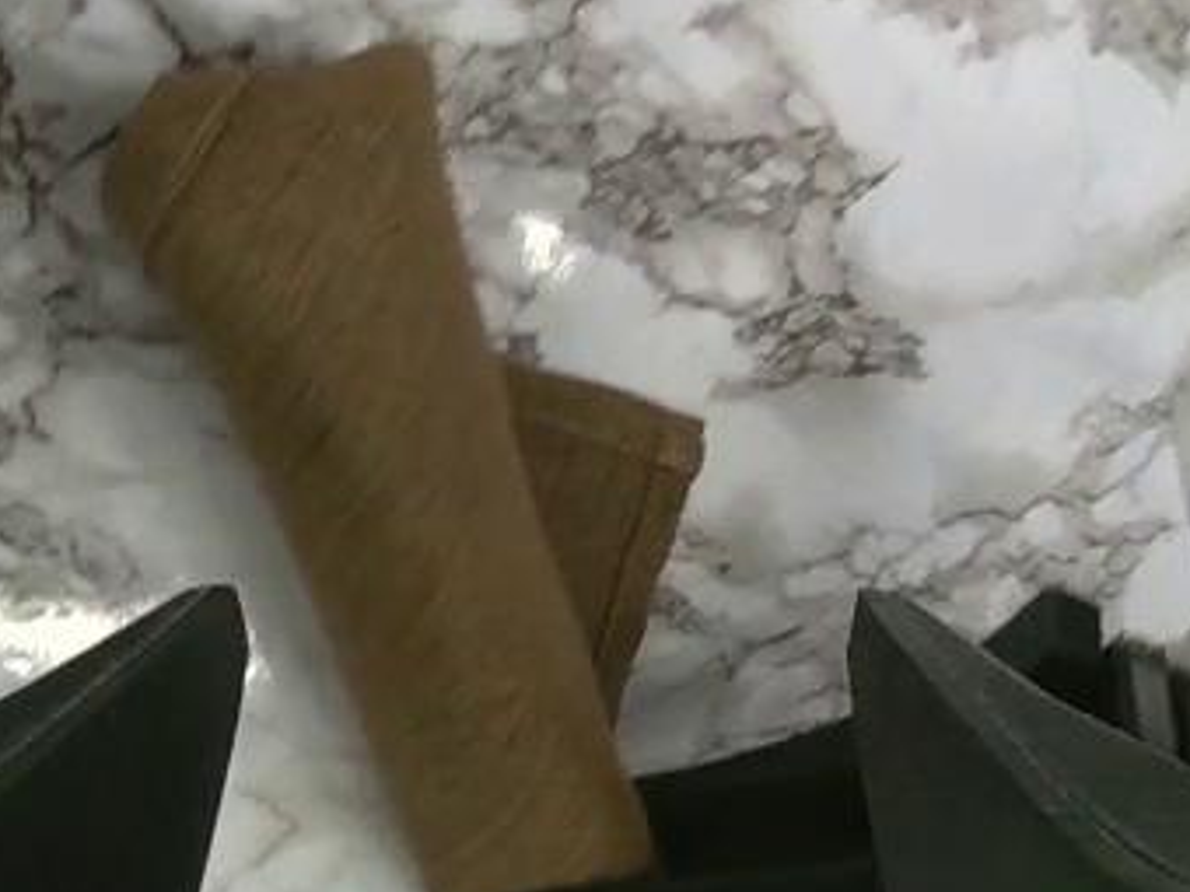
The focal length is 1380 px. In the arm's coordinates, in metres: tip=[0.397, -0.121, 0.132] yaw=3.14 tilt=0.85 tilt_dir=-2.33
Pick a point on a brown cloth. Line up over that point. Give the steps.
Brown cloth: at (285, 204)
Spot straight below the gripper: (156, 411)
Offset right in the image ≈ 0.011 m
Offset up in the image ≈ 0.037 m
Image right, in the arm's axes = (cos(yaw), sin(yaw)) = (cos(3.14), sin(3.14)) = (-1.000, 0.002)
Image up, in the arm's axes = (-sin(yaw), cos(yaw)) = (-0.002, -1.000)
Move = offset right * image right + offset up * image up = 0.011 * (-1.000, 0.002) + 0.037 * (-0.002, -1.000) = (-0.011, -0.037) m
Target = tip + move = (0.397, -0.121) + (-0.011, -0.037) = (0.386, -0.158) m
Distance to move = sqrt((-0.011)^2 + (-0.037)^2) = 0.039 m
Lined up to begin with (within 0.02 m)? 0.039 >= 0.02, so no
